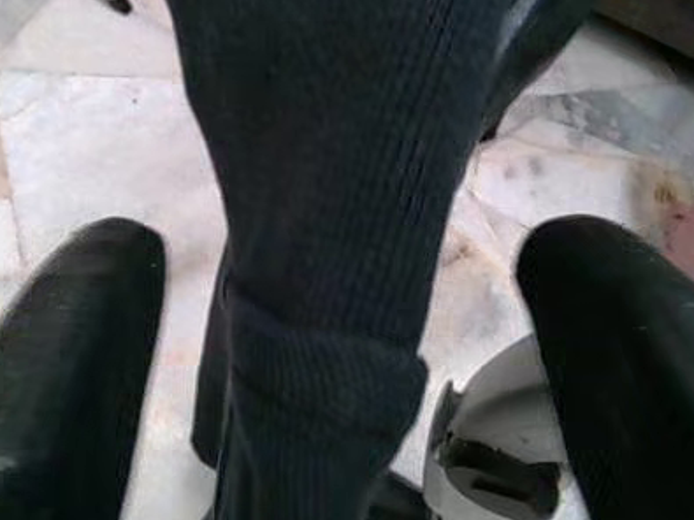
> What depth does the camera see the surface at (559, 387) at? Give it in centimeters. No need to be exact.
About 9cm from the camera.
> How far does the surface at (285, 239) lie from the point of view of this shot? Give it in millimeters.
Maybe 84mm.
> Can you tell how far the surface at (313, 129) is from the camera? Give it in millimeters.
82mm or so.
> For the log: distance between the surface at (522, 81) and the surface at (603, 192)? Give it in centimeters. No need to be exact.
Looks like 114cm.
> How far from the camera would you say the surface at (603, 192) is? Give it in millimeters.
Its depth is about 1184mm.
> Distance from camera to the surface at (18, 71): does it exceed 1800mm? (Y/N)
N
